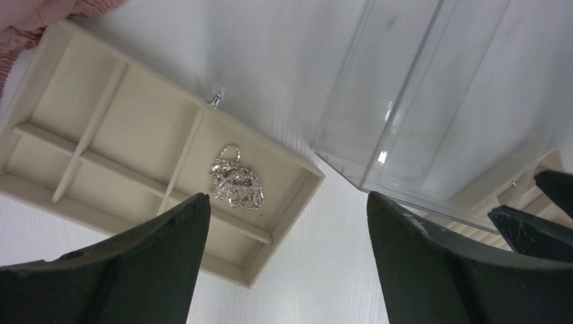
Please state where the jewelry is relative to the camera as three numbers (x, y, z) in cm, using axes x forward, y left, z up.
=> (27.0, 5.0, -2.4)
